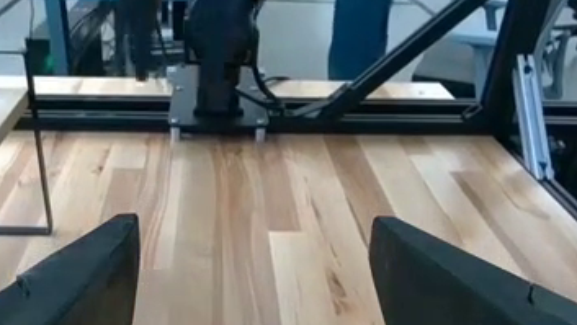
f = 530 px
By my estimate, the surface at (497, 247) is 53 cm from the camera.
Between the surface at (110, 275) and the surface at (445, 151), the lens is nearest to the surface at (110, 275).
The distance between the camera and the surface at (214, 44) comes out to 62 cm.
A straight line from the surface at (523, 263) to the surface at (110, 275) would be 50 cm long.
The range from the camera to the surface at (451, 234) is 54 cm.
